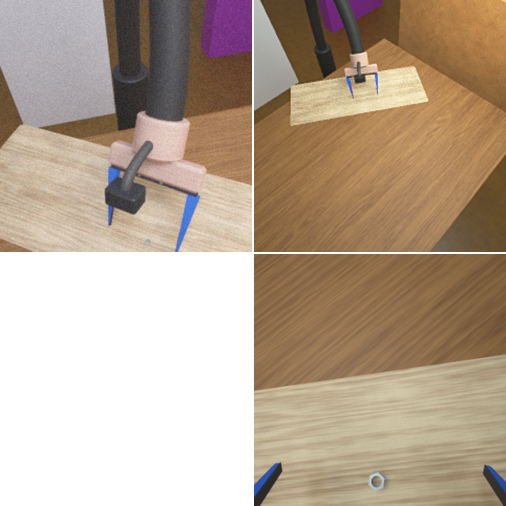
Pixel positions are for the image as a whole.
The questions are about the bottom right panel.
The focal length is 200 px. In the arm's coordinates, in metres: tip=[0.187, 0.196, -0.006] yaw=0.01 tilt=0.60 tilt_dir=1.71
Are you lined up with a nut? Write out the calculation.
Nut: pixel (371, 483)
Going straight down, the gripper lands at: (385, 461)
Gap right in the image ≈ -0.009 m
Gap up in the image ≈ -0.013 m
Image right, in the arm's axes = (cos(yaw), sin(yaw)) = (cos(0.01), sin(0.01)) = (1.000, 0.010)
Image up, in the arm's axes = (-sin(yaw), cos(yaw)) = (-0.010, 1.000)
Move = gap right × image right + gap up × image up = -0.009 × (1.000, 0.010) + (-0.013) × (-0.010, 1.000) = (-0.009, -0.013) m
Goal = tip + move = (0.187, 0.196) + (-0.009, -0.013) = (0.178, 0.183) m
Distance to move = √((-0.009)² + (-0.013)²) = 0.016 m
Lined up (within 0.02 m)? 0.016 < 0.02, so yes
